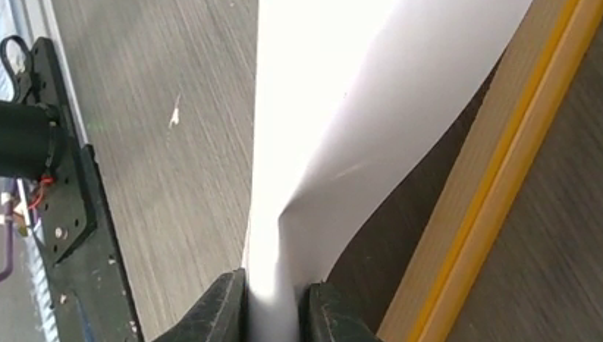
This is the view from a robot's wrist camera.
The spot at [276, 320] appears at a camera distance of 4.8 inches.
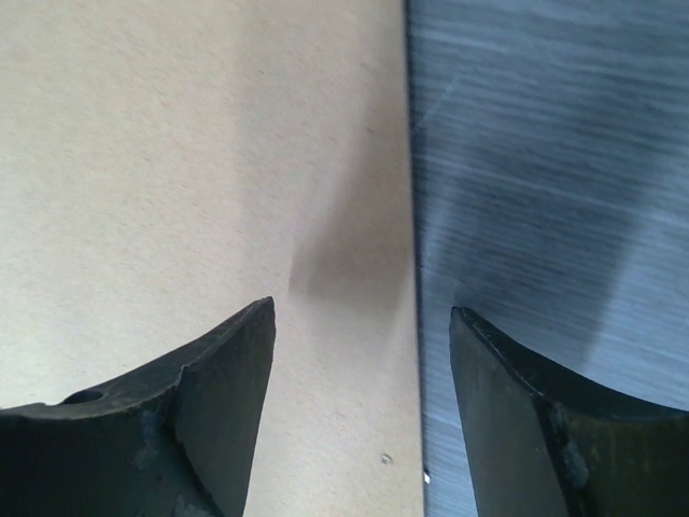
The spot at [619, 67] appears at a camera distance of 4.3 inches.
